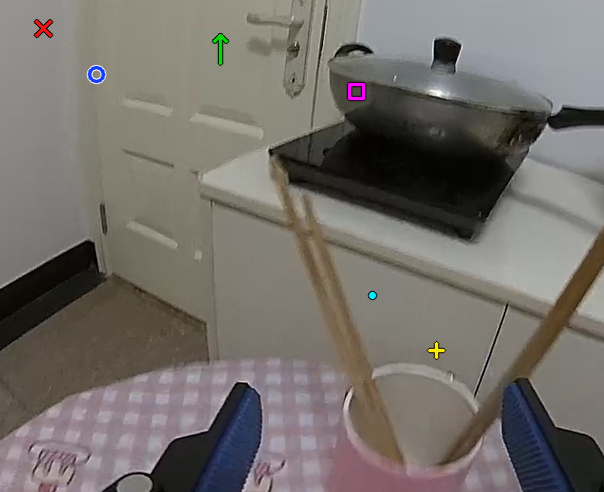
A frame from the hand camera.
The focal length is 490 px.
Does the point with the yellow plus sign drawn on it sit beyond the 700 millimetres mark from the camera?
No.

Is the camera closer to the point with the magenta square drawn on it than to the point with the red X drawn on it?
Yes.

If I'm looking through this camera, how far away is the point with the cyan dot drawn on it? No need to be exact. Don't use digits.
Five hundred forty-three millimetres.

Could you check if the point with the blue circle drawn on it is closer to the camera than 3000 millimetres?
Yes.

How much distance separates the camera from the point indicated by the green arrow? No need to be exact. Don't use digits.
One thousand one hundred twenty-two millimetres.

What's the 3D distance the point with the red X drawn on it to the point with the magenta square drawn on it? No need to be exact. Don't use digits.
One thousand two hundred thirty-eight millimetres.

